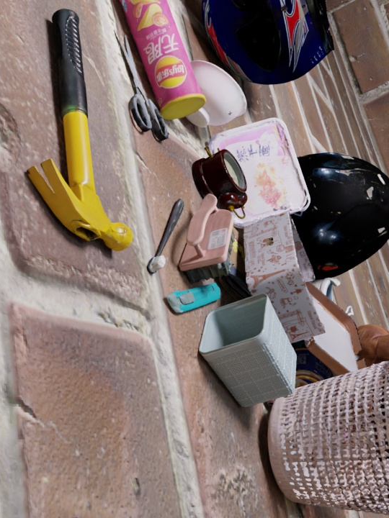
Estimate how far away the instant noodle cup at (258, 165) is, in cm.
111.0
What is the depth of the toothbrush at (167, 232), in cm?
84.9
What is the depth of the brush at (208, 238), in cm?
89.8
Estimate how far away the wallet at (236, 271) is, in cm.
99.4
